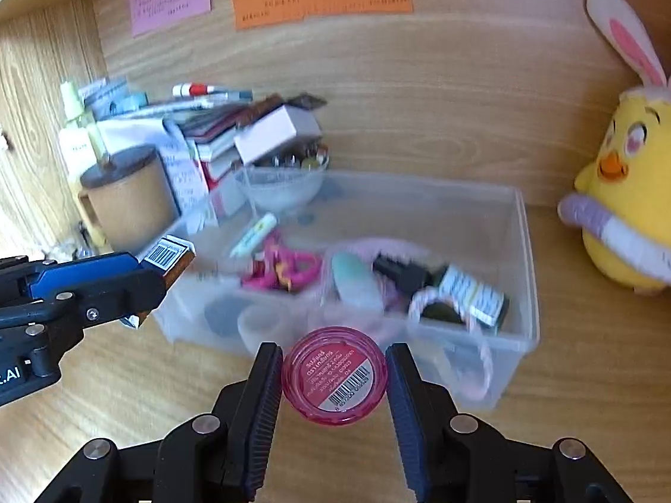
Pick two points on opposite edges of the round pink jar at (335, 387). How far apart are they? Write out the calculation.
Physical size ≈ 3.4 cm
Opposite edges: (330, 327), (339, 426)
Apparent size = sqrt((339 - 330)^2 + (426 - 327)^2) = 99 px
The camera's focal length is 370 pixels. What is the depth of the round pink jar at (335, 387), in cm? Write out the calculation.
Depth = focal length * physical size / apparent size = 370 * 3.4 / 99 = 12.7 cm
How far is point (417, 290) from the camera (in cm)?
23.2
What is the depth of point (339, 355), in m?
0.121
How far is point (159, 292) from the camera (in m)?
0.151
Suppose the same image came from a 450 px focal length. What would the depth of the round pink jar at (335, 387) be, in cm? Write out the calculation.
Depth = focal length * physical size / apparent size = 450 * 3.4 / 99 = 15.5 cm
